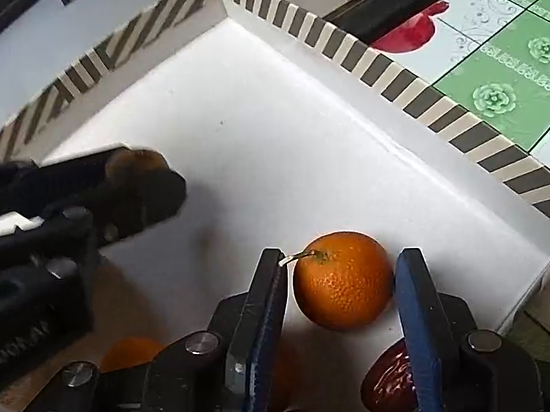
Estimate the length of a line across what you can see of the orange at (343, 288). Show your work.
True size ≈ 2.8 cm
Opposite edges: (343, 231), (343, 329)
Size in the image = 329 - 231 = 98 px
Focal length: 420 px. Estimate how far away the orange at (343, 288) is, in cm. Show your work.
Depth = focal length · true size / size in the image = 420 · 2.8 / 98 = 12.0 cm
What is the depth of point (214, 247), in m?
0.158
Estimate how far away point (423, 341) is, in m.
0.081
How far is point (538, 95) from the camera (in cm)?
18.1
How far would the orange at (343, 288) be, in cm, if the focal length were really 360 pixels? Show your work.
Depth = focal length · true size / size in the image = 360 · 2.8 / 98 = 10.3 cm
